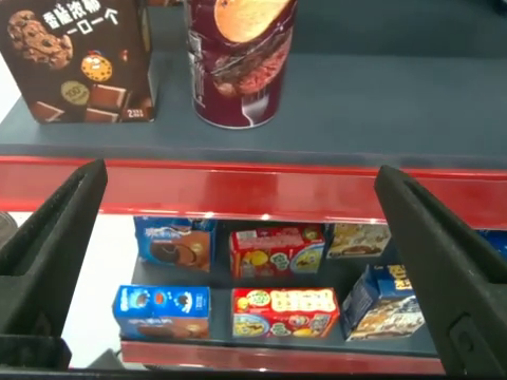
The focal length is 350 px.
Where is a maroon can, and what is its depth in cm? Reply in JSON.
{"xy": [240, 30], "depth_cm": 19.4}
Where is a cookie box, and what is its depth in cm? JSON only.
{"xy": [273, 311], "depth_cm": 49.0}
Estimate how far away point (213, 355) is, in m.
0.55
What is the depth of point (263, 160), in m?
0.23
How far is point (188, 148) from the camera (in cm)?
23.6
